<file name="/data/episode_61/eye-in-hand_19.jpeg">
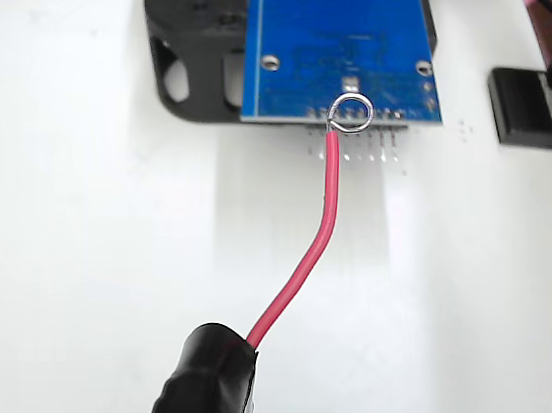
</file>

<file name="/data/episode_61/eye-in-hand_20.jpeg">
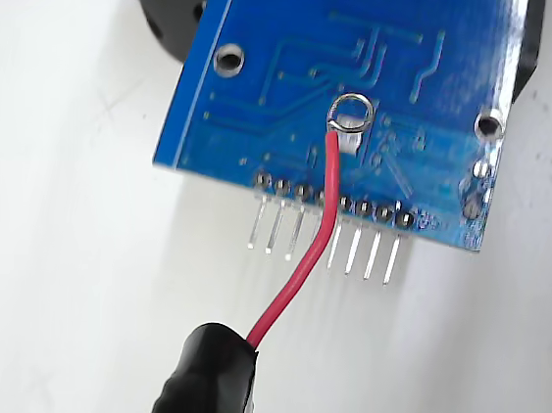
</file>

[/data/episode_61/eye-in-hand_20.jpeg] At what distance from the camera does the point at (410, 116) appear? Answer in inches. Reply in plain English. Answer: As far as I can tell, the point at (410, 116) is 7.0 inches from the camera.
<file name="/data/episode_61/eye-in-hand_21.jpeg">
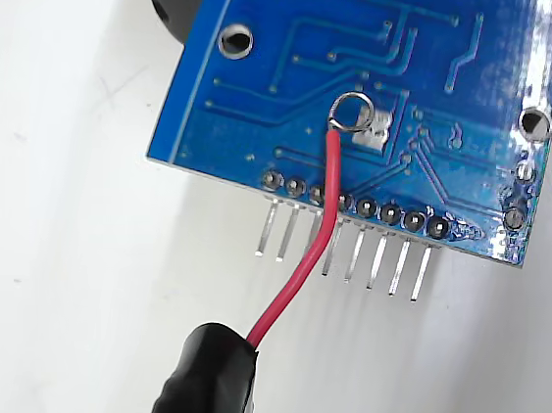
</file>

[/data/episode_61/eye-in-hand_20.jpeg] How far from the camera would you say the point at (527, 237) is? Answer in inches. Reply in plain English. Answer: Along the camera's viewing axis, the point at (527, 237) is 9.4 inches out.
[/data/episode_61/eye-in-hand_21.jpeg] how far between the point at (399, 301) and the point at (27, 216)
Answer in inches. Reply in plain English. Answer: A string stretched from the point at (399, 301) to the point at (27, 216) would measure 5.6 inches.
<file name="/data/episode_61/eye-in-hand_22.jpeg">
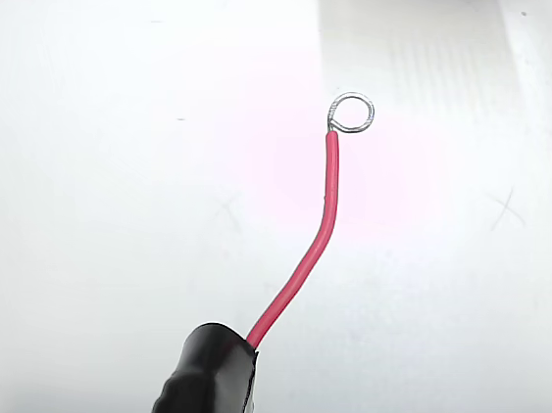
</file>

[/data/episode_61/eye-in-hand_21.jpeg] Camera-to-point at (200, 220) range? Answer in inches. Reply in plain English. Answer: Along the camera's viewing axis, the point at (200, 220) is 9.2 inches out.
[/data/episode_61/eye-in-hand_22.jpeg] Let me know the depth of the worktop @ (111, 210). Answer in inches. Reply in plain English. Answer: The worktop @ (111, 210) sits 10.0 inches from the camera.
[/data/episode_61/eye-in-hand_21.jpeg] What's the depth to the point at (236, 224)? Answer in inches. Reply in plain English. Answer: Relative to the camera, the point at (236, 224) sits at a depth of 9.1 inches.
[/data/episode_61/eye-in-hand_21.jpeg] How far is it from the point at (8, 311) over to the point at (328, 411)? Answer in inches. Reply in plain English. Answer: A straight line from the point at (8, 311) to the point at (328, 411) would be 5.0 inches long.
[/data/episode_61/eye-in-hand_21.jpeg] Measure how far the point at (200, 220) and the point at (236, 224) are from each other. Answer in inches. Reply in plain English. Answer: The distance separating the point at (200, 220) and the point at (236, 224) is roughly 0.5 inches.
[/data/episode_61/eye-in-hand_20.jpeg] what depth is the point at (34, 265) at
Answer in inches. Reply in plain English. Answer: The estimated depth of the point at (34, 265) from the camera is 10.4 inches.
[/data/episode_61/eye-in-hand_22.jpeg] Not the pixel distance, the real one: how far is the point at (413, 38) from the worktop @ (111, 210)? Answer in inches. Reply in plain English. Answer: A string stretched from the point at (413, 38) to the worktop @ (111, 210) would measure 5.9 inches.
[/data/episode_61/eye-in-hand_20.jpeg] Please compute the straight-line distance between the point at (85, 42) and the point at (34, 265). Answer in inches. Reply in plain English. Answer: From the point at (85, 42) to the point at (34, 265) it is 3.9 inches.
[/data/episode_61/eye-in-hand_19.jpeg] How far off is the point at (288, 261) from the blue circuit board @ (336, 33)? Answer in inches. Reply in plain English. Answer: In the real scene, the blue circuit board @ (336, 33) and the point at (288, 261) are separated by 4.5 inches, point to point.
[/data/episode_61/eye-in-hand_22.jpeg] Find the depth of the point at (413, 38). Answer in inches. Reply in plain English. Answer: The camera sees the point at (413, 38) at a depth of 11.4 inches.
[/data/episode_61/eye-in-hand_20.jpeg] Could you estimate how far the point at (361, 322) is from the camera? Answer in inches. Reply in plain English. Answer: As far as I can tell, the point at (361, 322) is 9.5 inches from the camera.
